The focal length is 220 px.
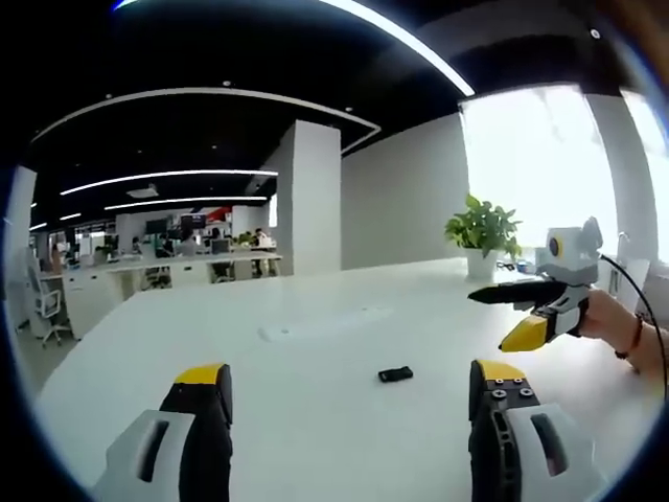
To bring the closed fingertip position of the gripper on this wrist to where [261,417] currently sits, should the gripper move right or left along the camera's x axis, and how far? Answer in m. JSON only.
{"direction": "left", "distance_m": 0.076}

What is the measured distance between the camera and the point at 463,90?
1464mm

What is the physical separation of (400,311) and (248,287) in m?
0.522

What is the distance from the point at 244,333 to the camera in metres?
0.355

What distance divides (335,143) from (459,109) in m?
1.811

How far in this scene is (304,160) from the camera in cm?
267.9

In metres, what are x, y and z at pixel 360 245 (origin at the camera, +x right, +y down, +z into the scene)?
(0.261, -0.274, 3.594)

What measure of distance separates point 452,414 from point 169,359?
1.212 ft

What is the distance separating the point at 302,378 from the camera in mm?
238

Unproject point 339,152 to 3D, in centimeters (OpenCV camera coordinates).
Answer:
(-7.1, -159.8, 294.1)

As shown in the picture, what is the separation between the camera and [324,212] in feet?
9.413

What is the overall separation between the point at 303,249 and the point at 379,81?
2.263 meters

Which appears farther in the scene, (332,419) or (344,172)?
(344,172)

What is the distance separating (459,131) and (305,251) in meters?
2.430

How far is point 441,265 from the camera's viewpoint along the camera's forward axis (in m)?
1.163

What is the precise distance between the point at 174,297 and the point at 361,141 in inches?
140.01

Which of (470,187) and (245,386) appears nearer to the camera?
(245,386)

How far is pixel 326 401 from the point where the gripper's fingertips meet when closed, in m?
0.119

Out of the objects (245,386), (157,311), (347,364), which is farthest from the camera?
(157,311)

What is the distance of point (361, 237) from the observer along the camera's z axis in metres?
3.566

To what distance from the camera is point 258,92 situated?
74.11 inches

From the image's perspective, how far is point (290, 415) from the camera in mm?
171

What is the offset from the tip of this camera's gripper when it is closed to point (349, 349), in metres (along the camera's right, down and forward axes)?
(0.011, 0.079, 0.185)

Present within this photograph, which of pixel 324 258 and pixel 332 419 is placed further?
pixel 324 258

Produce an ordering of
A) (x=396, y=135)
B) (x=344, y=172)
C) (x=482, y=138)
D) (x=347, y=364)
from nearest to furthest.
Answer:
(x=347, y=364) < (x=482, y=138) < (x=396, y=135) < (x=344, y=172)

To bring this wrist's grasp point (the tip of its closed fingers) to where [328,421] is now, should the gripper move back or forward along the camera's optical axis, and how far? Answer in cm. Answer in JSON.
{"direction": "forward", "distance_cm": 4.1}

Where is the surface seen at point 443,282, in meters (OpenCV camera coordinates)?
(0.356, 0.074, 0.734)
